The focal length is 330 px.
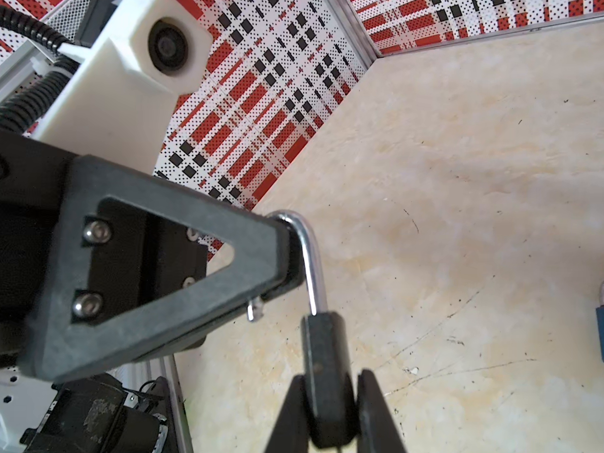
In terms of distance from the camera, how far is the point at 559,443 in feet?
0.678

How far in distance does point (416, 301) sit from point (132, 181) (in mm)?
296

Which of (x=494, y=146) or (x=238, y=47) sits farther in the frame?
(x=238, y=47)

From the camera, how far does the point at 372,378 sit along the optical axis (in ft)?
0.286

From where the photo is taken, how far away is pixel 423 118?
497 mm

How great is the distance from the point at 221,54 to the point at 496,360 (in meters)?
0.674

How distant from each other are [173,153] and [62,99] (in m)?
0.581

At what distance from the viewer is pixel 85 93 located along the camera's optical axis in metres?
0.132

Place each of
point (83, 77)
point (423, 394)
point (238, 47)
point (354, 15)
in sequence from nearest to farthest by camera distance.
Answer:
point (83, 77)
point (423, 394)
point (238, 47)
point (354, 15)

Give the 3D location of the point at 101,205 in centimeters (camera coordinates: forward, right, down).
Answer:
(11.0, -6.4, -0.7)

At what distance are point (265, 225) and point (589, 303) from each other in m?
0.273

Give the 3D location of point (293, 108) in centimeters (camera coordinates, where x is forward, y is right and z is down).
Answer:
(76.3, -1.7, -26.2)

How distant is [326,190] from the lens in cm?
56.6

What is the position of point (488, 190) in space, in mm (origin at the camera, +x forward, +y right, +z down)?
(346, 209, -38)

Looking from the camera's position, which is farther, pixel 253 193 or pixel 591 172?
pixel 253 193

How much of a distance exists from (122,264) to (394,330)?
0.920 feet

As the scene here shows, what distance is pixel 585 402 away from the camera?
208 millimetres

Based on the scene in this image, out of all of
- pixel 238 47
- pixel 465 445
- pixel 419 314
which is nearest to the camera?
pixel 465 445

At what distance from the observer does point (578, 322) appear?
0.232 metres

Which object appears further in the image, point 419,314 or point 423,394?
point 419,314

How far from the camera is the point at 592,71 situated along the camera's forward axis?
33.9 cm

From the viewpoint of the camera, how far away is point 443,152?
428 mm

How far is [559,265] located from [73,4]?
0.723 m
